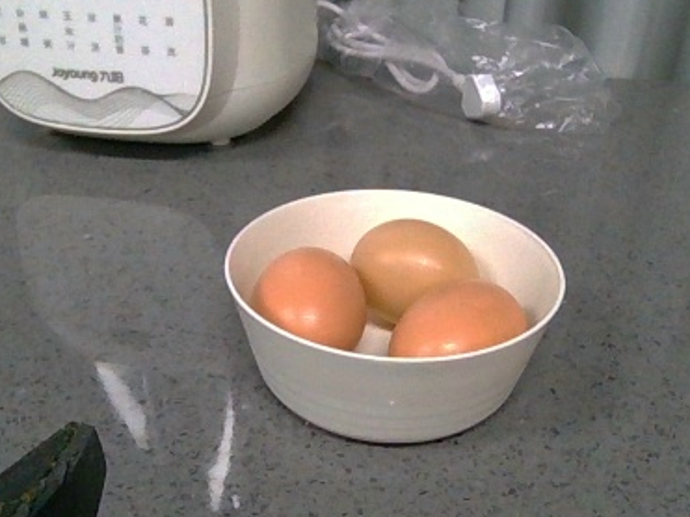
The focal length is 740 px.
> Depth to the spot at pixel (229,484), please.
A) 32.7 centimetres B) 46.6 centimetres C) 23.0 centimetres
C
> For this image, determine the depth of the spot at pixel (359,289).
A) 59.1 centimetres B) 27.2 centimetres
B
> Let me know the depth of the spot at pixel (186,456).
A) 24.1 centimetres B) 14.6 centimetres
A
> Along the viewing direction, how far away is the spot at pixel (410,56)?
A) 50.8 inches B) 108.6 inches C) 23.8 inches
C
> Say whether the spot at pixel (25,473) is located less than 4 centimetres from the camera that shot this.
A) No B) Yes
A
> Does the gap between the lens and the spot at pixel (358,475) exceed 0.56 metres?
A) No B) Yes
A
